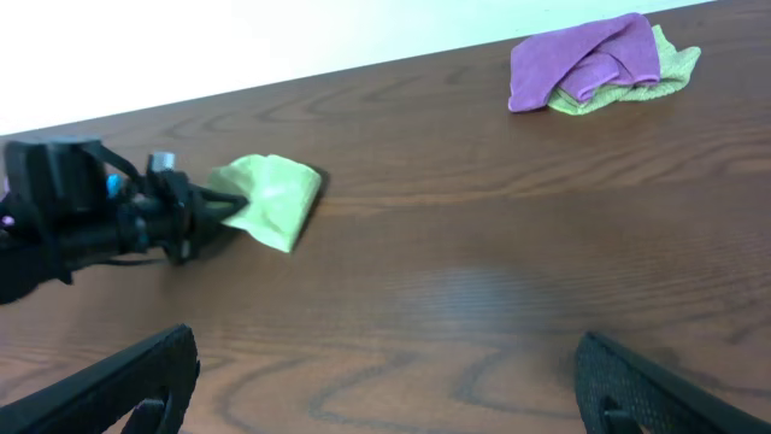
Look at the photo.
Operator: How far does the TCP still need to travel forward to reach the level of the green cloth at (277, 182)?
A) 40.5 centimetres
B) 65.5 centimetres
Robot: A
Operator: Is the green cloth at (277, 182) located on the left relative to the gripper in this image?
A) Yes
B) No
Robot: A
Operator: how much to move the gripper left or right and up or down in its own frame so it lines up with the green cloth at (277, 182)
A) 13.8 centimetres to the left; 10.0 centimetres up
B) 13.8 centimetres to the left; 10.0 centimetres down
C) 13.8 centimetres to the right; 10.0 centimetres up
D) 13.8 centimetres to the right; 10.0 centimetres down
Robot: B
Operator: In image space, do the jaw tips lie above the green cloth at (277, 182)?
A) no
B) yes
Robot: A
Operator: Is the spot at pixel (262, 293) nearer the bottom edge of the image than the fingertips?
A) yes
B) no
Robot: B
